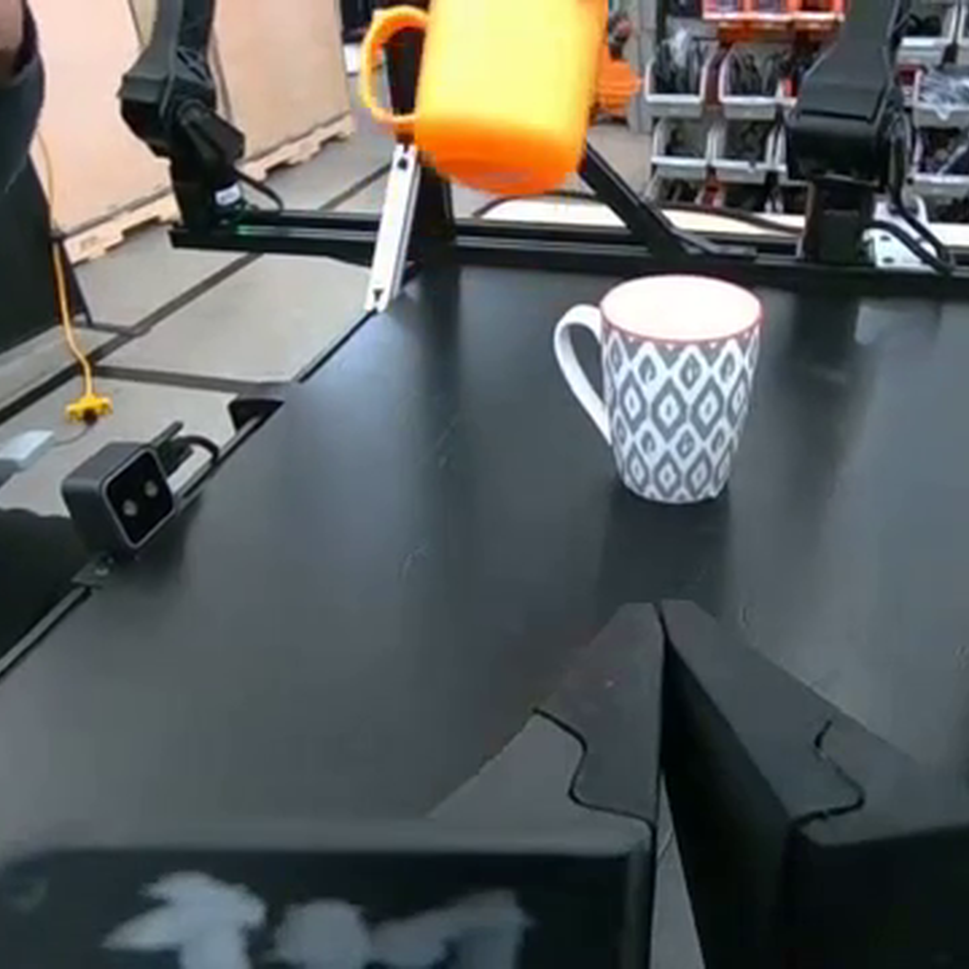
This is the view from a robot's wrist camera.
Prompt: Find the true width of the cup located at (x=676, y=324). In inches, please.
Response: Something like 3.7 inches.

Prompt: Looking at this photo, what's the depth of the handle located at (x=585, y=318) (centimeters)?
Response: The handle located at (x=585, y=318) sits about 44.7 centimeters away.

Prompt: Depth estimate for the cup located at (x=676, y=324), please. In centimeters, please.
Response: About 43.0 centimeters from the camera.

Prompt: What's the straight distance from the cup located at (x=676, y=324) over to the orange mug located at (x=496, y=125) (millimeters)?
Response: Approximately 127 millimeters.

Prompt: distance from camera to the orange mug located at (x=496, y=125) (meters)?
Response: Roughly 0.396 meters from the viewpoint.

